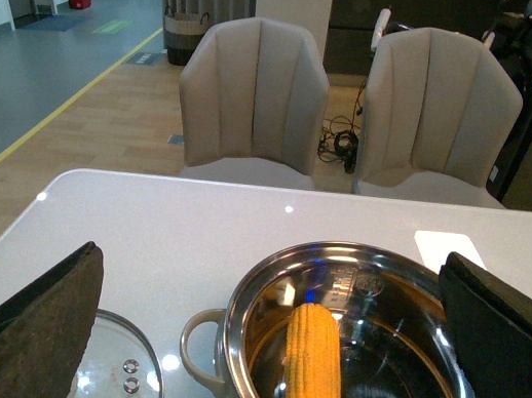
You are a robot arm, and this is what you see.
In the gripper's forward direction, the gap from the tips to the corn measures 6 inches.
To center on the corn, the arm must translate right.
The move that takes the tool tip to the pot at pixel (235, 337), in its own frame, is 0 inches left, 9 inches down and 6 inches forward.
